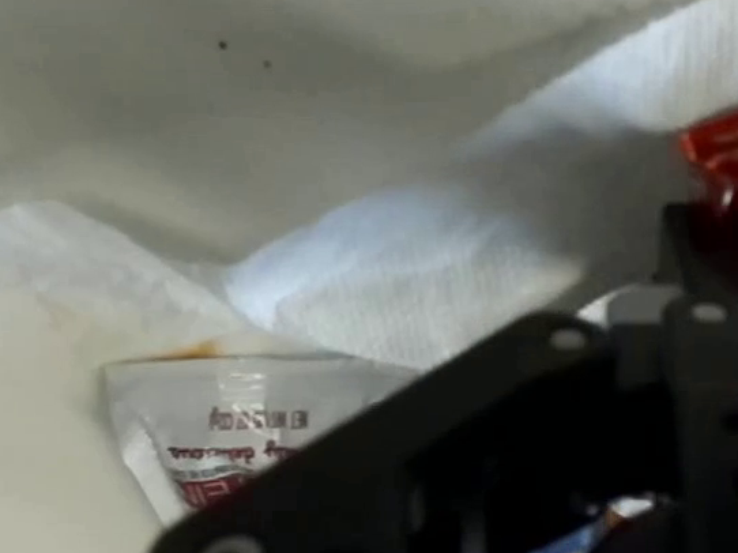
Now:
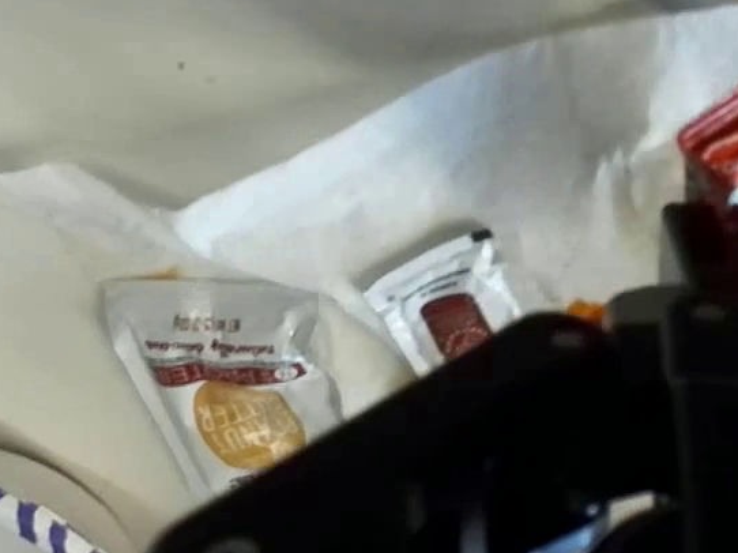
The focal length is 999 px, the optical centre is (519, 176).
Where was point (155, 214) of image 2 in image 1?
[193, 270]
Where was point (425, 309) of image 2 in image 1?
hidden
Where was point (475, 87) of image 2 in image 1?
[677, 52]
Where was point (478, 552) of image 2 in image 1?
on the gripper
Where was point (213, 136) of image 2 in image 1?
[270, 149]
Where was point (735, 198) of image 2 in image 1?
moved
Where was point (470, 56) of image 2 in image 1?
[672, 4]
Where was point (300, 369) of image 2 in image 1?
hidden
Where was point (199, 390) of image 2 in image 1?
hidden
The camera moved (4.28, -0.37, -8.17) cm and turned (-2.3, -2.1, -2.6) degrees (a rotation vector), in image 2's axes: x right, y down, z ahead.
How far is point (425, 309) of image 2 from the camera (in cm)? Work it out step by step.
In image 1: hidden, so can't triangulate
Depth by eye ≈ 27.1 cm
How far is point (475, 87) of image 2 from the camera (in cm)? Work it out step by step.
In image 1: (677, 52)
Lens distortion: small
Corrected for the turn = (677, 52) rotated by (2.3, 2.1, 2.6) degrees = (722, 18)
Disparity in x = 722 - 475 = 247 px
Pixels from centre = 722 - 519 = 203 px
Depth = (focal length · move right - pixels from centre · move ahead) / disparity = (999 · 4.28 - 203 · (-8.17)) / 247 = (4275.72 - (-1658.51)) / 247 = 5934.23 / 247 = 24.0 cm
